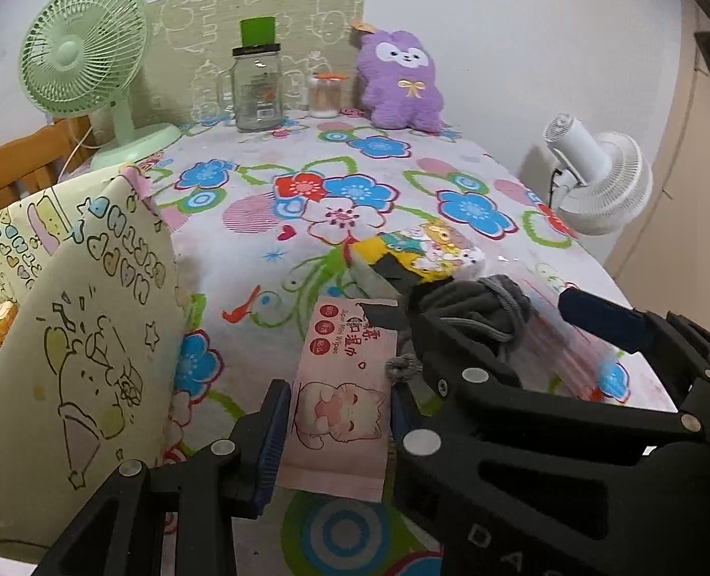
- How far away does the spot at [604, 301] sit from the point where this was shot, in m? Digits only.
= 0.119
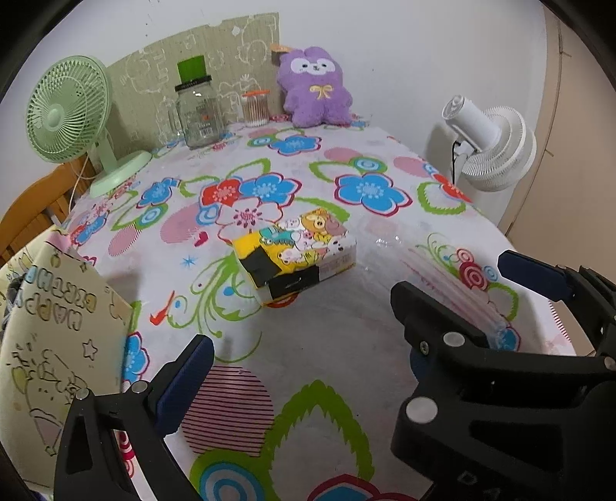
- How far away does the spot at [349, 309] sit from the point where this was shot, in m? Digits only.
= 0.150
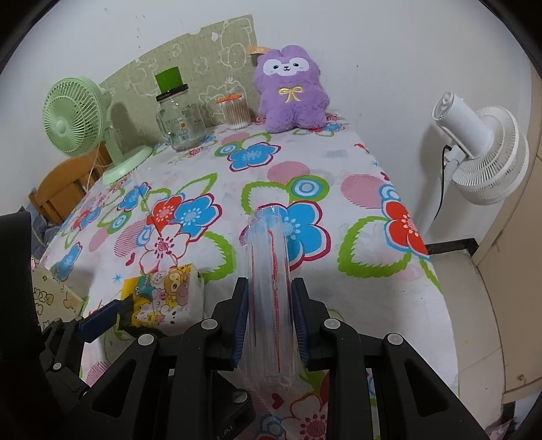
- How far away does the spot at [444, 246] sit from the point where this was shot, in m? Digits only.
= 0.810
